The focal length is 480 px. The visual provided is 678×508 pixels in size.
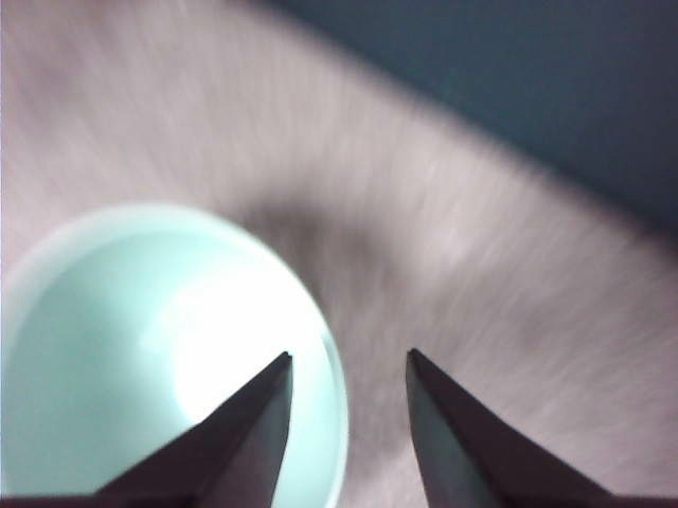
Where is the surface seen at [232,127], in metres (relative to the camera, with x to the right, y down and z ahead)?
(-0.049, -0.053, 0.203)

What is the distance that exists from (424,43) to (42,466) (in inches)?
8.04

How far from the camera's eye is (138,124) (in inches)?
8.30

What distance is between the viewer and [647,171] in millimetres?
169

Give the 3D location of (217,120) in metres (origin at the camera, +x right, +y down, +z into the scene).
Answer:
(-0.055, -0.057, 0.204)

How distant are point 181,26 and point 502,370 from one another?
0.640ft

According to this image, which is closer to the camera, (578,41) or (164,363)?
(578,41)

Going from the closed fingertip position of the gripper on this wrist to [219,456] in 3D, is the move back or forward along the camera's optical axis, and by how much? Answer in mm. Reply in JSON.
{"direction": "back", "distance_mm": 47}

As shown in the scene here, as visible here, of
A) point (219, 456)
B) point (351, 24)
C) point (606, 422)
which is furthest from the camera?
point (351, 24)

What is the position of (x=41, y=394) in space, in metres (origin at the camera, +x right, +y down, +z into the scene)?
(-0.106, 0.049, 0.166)

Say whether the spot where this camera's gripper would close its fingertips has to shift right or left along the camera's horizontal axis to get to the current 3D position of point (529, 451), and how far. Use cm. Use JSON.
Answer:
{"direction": "right", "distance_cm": 2.8}

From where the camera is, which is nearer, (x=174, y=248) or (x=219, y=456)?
(x=219, y=456)

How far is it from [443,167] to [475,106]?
2.5 centimetres

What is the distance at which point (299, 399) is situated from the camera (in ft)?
0.607

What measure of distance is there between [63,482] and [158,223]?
9.5cm

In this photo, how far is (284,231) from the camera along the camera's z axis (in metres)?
0.197

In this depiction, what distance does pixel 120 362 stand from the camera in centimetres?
19.0

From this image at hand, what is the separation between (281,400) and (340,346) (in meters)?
0.085

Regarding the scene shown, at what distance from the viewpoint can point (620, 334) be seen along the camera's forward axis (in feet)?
0.563

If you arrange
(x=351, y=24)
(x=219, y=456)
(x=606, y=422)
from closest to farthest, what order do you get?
(x=219, y=456) < (x=606, y=422) < (x=351, y=24)

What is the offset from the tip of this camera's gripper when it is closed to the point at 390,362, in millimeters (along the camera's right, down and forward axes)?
(16, 13, 62)

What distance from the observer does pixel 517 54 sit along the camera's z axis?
0.179 metres

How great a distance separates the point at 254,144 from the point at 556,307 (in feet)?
0.444

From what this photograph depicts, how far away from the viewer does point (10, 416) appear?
6.17 inches

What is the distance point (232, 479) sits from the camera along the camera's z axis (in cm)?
7.8

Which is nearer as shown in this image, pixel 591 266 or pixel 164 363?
pixel 591 266

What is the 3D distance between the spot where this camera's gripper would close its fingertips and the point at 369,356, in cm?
6.5
